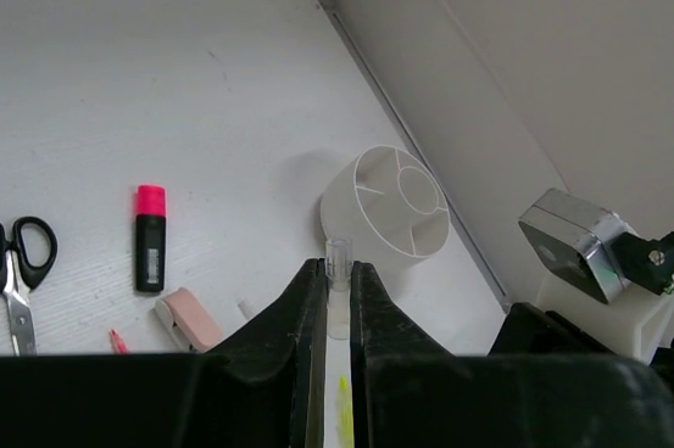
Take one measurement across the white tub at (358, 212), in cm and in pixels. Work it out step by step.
Real size: about 14.5 cm
Edges: (342, 170), (429, 257)
Size in the image = sqrt((429 - 342)^2 + (257 - 170)^2) = 123 px
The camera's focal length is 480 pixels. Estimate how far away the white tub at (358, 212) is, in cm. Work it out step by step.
Depth = focal length * real size / size in the image = 480 * 14.5 / 123 = 56.6 cm
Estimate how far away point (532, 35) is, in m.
0.699
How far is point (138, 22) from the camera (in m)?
0.560
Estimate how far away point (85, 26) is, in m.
0.515
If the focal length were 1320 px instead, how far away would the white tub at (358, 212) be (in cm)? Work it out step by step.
Depth = focal length * real size / size in the image = 1320 * 14.5 / 123 = 155.6 cm
